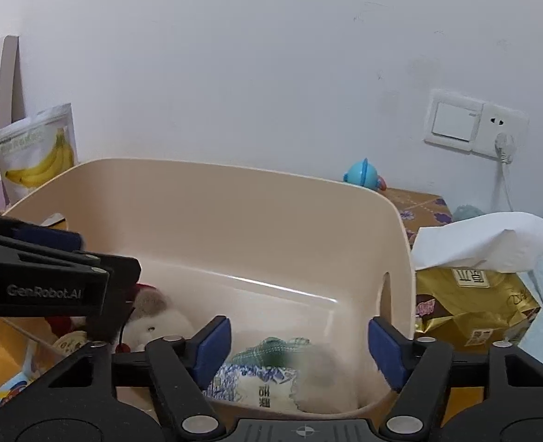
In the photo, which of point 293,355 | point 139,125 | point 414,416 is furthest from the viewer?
point 139,125

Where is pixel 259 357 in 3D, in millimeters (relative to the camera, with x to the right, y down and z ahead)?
(-9, 87, 210)

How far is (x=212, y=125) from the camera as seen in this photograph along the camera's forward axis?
55.5 centimetres

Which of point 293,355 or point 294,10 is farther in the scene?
point 294,10

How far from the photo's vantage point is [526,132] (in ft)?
1.517

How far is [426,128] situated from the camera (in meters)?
0.498

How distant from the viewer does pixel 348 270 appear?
0.979 ft

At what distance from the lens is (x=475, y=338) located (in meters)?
0.229

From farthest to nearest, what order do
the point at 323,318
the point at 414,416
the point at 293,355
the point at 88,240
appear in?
the point at 88,240 → the point at 323,318 → the point at 293,355 → the point at 414,416

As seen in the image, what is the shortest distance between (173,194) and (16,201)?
0.272 meters

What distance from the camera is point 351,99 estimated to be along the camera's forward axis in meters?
0.500

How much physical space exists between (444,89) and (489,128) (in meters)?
0.103

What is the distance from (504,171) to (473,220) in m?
0.354

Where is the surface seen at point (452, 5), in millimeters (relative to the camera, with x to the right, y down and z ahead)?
(257, -328, 392)

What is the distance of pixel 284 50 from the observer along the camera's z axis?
0.478 m

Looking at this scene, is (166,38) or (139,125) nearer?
(166,38)

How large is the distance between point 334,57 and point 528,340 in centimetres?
44.9

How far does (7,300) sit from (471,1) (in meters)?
0.600

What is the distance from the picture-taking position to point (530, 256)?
23.2 cm

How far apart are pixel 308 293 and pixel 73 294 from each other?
238 millimetres

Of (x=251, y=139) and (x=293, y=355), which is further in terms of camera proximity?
(x=251, y=139)

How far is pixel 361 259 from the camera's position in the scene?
28.4 centimetres

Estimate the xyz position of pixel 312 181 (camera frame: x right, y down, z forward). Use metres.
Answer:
(0.033, -0.032, 0.280)
